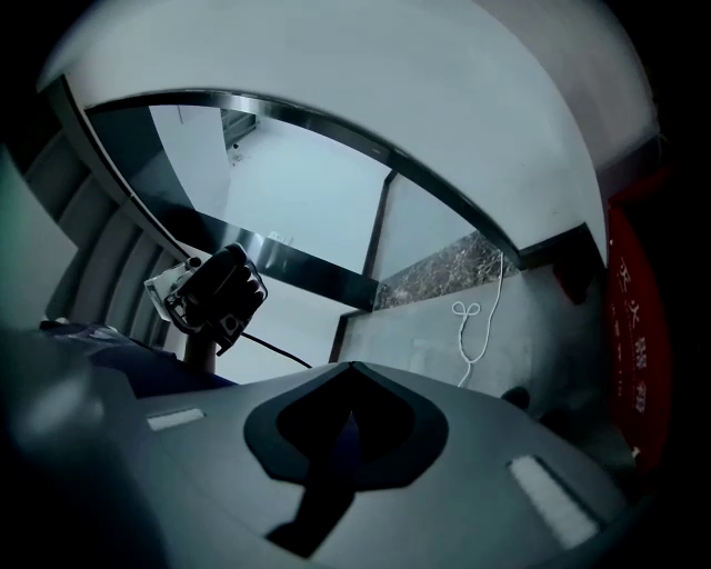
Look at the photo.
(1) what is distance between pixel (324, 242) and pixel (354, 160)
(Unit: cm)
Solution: Best guess: 222.3 cm.
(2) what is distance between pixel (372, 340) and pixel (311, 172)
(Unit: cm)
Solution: Best guess: 311.0 cm.
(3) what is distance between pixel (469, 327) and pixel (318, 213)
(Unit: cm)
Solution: Best guess: 258.0 cm.
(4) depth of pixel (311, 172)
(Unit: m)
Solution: About 2.860 m from the camera.
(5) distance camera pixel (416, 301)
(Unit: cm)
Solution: Depth: 136.0 cm.
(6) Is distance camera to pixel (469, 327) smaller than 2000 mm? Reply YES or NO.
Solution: YES
